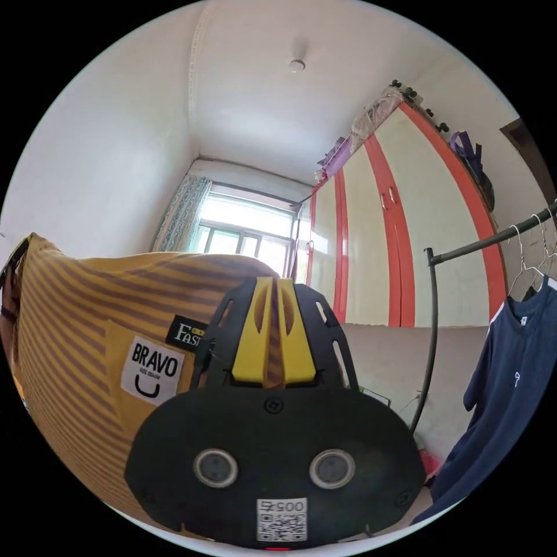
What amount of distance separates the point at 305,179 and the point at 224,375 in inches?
135.13

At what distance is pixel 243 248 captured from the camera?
291.2cm

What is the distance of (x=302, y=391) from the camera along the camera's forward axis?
4.8 centimetres

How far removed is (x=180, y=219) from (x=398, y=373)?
11.294 feet

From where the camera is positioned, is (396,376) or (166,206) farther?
(166,206)

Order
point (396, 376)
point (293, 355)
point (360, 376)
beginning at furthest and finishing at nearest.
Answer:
point (360, 376)
point (396, 376)
point (293, 355)

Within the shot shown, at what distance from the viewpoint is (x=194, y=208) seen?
2.370 m

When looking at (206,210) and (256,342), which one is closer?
(256,342)

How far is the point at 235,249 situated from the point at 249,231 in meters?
0.422

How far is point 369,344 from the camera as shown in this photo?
4.570 feet

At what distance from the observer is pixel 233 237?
2894mm

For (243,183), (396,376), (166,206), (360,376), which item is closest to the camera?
(396,376)

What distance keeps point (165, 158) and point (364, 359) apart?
144.03 inches

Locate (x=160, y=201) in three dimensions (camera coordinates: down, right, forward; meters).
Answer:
(-1.271, -1.890, 1.965)

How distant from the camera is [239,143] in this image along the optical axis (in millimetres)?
2156

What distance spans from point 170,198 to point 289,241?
2.333m

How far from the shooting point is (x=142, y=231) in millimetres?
1732

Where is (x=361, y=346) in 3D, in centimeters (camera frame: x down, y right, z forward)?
(66.5, 84.7, 148.7)

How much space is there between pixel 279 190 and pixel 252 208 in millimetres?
637

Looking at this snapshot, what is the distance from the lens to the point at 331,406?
4.4cm

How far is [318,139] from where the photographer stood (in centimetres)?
182.8

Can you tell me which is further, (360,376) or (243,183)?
(243,183)

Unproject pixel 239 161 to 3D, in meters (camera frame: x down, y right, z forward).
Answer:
(-2.350, -0.797, 2.606)
